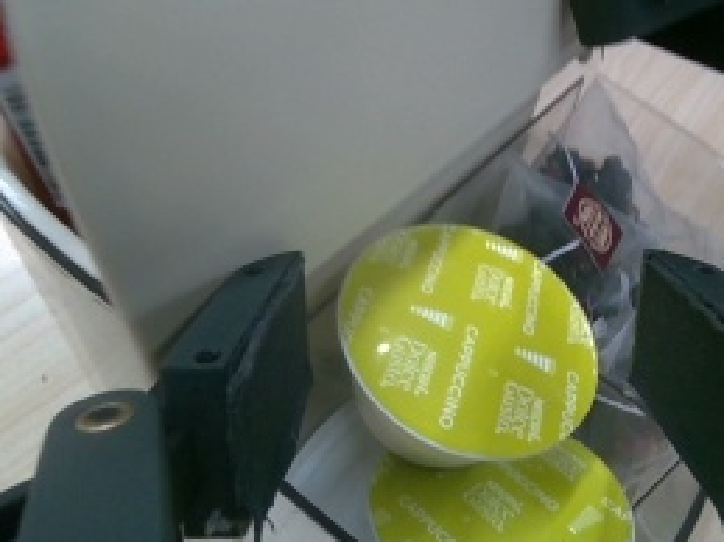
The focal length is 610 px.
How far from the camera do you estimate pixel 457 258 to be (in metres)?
0.123

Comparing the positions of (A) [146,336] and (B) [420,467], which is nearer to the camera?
(A) [146,336]

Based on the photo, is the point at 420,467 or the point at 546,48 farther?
the point at 546,48

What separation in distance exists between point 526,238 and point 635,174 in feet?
0.148

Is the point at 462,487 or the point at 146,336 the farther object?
the point at 462,487

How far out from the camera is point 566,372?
11.7cm

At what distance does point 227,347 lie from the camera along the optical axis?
0.068m

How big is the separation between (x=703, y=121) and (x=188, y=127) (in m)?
0.402

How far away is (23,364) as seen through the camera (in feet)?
0.799

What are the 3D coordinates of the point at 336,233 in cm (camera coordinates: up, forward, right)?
(0.7, 11.1, -0.4)

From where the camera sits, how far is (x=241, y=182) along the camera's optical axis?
0.079m

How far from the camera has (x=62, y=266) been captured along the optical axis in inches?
3.94

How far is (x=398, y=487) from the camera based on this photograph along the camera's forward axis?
0.126 meters

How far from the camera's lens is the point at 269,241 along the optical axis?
0.089 m

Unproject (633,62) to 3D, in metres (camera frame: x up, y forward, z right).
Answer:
(0.155, 0.430, 0.201)

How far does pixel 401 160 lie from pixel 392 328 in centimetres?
3.5

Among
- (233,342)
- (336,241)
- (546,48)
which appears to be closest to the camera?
(233,342)

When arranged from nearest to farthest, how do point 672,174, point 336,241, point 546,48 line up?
point 336,241, point 546,48, point 672,174

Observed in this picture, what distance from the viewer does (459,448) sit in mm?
105

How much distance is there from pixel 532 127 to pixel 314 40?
9.9 cm

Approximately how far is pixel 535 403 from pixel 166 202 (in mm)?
73

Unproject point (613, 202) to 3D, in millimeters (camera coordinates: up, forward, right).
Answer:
(20, 173, 74)
